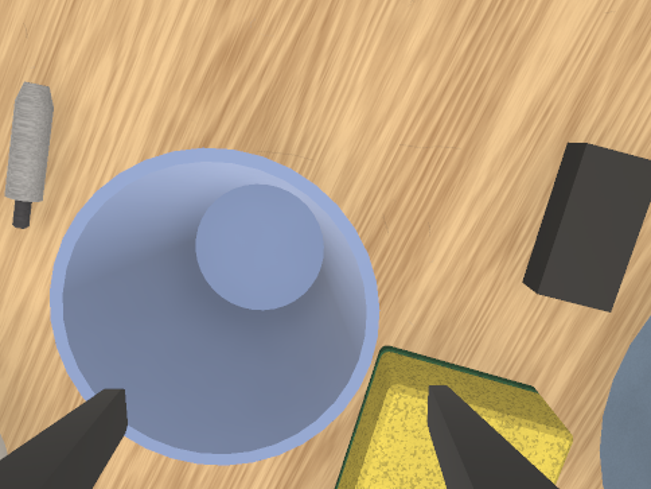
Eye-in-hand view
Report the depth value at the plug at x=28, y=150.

Approx. 206 millimeters

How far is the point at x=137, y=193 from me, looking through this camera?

Approx. 143 millimeters

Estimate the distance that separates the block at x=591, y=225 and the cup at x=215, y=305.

Approx. 136 millimeters

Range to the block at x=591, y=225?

Approx. 202 millimeters

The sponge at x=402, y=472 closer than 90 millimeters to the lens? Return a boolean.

False

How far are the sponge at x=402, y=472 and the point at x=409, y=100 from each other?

Approx. 130 millimeters

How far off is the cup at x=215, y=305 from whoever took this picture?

Approx. 215 millimeters

